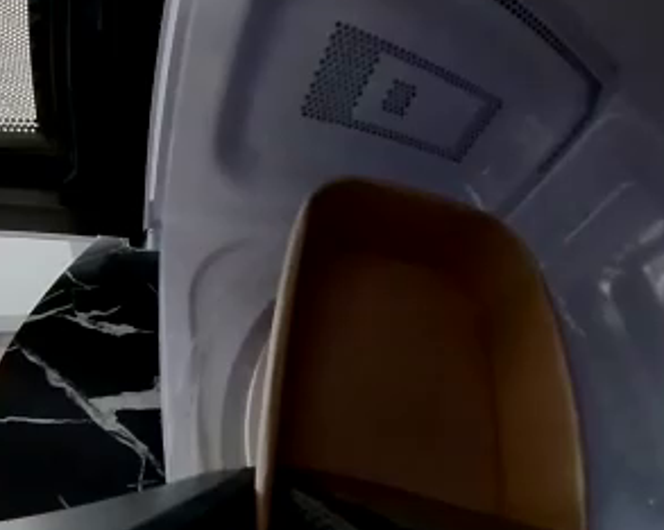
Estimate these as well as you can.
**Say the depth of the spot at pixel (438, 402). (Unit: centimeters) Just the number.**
15.2

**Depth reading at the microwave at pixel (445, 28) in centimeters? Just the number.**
16.7

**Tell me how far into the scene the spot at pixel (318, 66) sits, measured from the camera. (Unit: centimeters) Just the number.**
17.3

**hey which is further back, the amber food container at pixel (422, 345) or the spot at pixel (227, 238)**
spot at pixel (227, 238)

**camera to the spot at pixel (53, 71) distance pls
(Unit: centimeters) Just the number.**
12.0

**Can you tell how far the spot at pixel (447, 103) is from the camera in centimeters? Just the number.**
21.4

